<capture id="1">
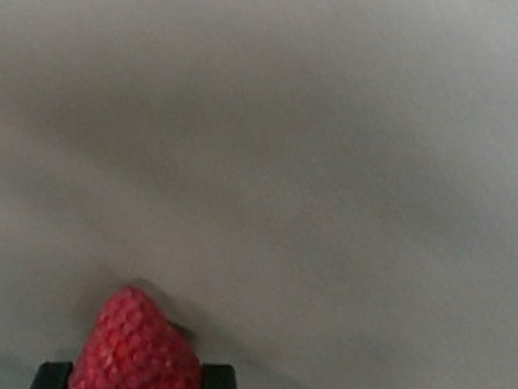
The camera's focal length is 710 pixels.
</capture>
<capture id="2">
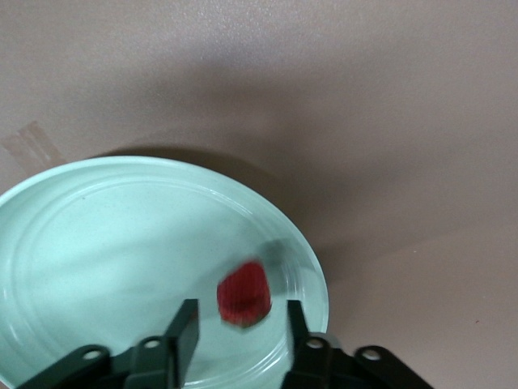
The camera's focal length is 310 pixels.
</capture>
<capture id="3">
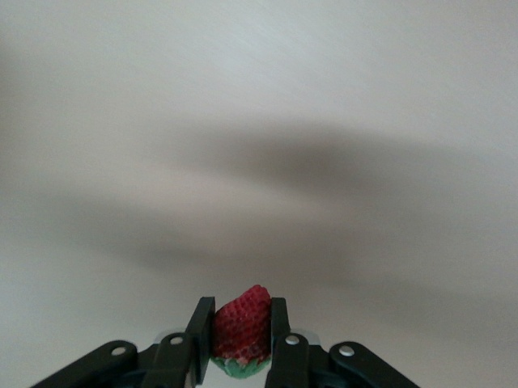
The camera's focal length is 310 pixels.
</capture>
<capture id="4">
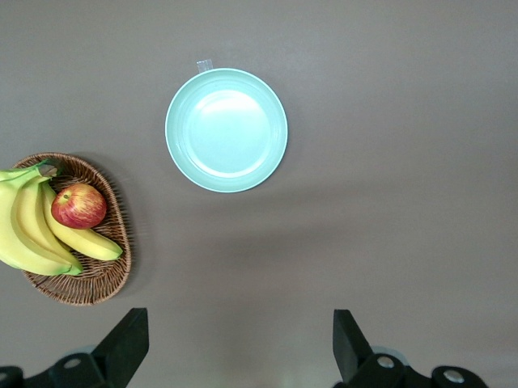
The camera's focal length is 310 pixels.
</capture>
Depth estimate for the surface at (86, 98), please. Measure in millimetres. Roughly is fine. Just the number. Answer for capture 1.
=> 137
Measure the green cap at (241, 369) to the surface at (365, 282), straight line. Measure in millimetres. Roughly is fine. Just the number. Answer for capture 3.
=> 116
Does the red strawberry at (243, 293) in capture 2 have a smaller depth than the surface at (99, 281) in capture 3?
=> yes
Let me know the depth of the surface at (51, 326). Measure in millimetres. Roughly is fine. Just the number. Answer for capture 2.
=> 190
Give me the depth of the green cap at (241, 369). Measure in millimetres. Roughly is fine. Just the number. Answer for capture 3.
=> 134
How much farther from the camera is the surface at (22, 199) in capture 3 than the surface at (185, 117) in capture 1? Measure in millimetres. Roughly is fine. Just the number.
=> 82
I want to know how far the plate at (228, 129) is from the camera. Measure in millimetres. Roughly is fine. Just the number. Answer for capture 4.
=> 520
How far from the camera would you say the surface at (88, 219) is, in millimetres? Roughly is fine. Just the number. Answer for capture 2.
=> 170
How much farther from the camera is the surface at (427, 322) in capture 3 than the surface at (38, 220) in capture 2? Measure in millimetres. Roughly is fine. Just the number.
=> 58
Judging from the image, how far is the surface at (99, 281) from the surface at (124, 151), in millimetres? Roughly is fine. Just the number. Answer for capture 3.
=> 106
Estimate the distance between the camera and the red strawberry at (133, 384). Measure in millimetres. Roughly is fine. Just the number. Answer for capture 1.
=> 141
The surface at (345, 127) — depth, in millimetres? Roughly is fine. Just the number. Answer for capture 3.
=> 186
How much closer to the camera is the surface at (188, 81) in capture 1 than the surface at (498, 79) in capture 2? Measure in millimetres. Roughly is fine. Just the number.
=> 22
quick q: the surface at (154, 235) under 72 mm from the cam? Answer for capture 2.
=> no
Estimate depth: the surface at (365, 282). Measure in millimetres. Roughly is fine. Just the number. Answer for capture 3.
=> 216
